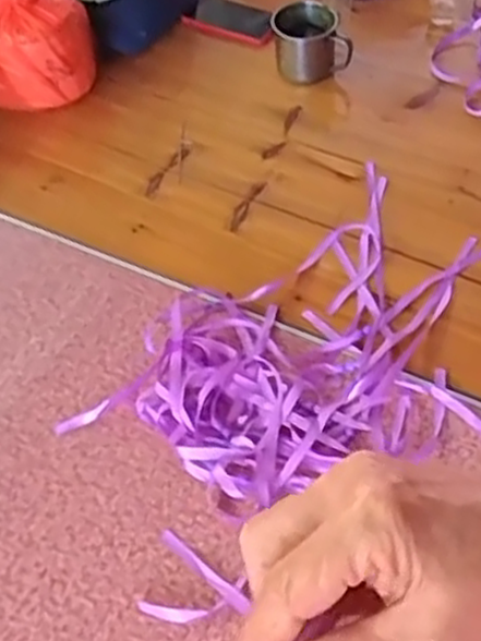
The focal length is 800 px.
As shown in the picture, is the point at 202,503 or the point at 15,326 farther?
the point at 15,326

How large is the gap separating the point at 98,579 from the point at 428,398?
0.322 m

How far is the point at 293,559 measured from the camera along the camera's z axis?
0.288 metres

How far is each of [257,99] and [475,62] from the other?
0.958 ft

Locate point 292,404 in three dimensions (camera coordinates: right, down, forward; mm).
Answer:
(48, 75, 735)

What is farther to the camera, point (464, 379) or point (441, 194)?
point (441, 194)

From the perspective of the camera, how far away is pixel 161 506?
2.335 ft

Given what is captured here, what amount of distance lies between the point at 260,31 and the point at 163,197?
14.61 inches

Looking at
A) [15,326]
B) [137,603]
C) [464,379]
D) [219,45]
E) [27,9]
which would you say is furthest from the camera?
[219,45]

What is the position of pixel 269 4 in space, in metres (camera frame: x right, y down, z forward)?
(0.046, -0.502, 1.232)

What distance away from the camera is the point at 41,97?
100.1 cm

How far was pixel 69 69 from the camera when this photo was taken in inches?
38.88

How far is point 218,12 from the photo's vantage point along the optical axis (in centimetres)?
115.9

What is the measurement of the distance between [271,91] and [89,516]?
22.41 inches

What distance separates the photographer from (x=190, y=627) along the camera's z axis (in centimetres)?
65.5

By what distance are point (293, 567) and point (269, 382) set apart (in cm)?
47.2

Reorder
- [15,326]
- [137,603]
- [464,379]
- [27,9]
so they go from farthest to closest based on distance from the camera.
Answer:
1. [27,9]
2. [15,326]
3. [464,379]
4. [137,603]

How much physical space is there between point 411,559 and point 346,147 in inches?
29.07

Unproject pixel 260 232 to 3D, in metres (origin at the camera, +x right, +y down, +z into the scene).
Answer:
(0.022, -0.098, 0.882)

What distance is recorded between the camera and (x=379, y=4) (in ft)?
3.561

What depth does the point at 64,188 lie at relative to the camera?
3.107ft

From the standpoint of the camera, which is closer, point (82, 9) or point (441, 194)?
point (441, 194)

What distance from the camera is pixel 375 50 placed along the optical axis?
41.84 inches
